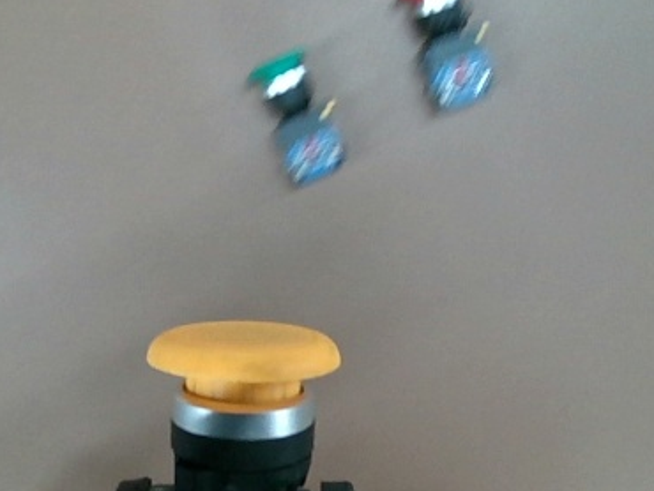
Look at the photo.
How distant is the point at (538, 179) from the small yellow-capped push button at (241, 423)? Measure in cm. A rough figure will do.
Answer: 37 centimetres
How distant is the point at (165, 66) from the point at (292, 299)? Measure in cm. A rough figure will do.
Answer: 18 centimetres
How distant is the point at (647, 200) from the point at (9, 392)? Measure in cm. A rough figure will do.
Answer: 48 centimetres
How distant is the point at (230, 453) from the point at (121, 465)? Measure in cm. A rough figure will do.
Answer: 42 centimetres
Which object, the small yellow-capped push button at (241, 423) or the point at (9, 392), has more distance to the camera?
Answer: the point at (9, 392)
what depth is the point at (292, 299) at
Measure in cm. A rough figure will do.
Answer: 48 centimetres
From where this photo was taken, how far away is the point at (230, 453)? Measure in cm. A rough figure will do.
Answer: 13 centimetres
